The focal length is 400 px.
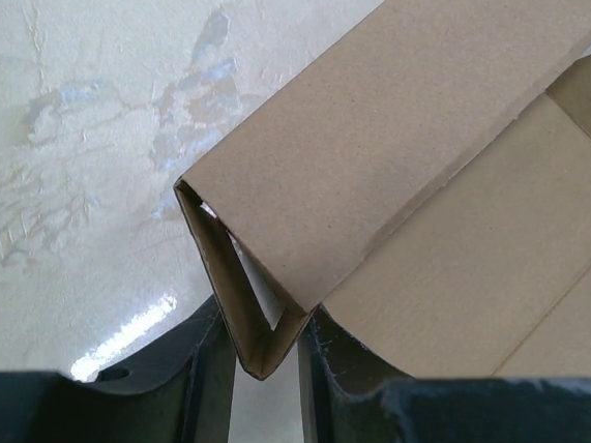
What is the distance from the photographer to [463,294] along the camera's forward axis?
0.197m

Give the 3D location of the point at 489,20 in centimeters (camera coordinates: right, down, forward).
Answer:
(5.2, -5.4, 10.8)

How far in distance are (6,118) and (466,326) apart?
0.250 meters

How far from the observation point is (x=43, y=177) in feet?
0.645

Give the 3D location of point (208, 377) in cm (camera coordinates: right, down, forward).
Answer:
(-1.9, 3.4, 8.7)

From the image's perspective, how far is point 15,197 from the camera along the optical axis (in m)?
0.194

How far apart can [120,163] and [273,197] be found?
0.131 metres

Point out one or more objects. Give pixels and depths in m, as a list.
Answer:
- wall (253, 327): 0.105 m

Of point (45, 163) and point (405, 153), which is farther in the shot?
point (45, 163)

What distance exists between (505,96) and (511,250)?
121 mm

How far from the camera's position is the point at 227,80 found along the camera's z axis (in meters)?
0.211

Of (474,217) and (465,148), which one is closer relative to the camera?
(465,148)

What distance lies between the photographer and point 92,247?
0.193 m

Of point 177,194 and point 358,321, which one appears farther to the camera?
point 358,321

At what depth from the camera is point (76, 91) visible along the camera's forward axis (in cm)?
20.5

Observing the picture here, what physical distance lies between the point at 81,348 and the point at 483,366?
19.1 centimetres

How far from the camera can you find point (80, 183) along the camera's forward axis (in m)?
0.197

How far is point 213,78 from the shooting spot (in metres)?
0.211
